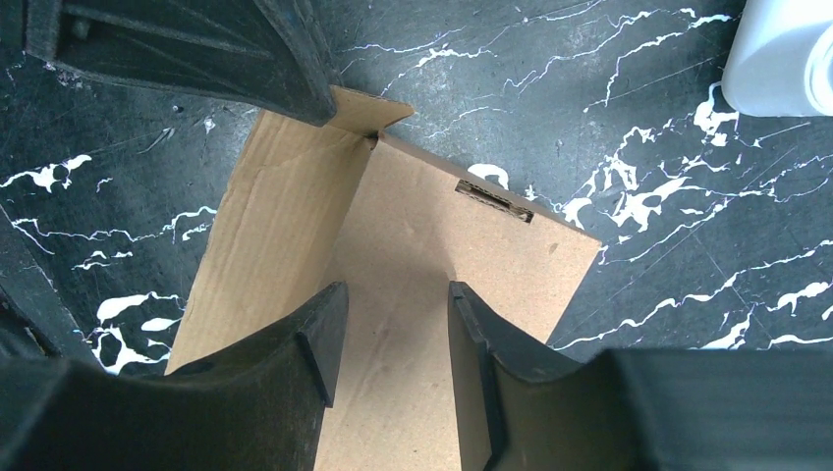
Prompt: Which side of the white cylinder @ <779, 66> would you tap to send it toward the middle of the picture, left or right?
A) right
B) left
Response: A

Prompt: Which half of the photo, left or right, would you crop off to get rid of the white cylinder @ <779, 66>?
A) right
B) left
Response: A

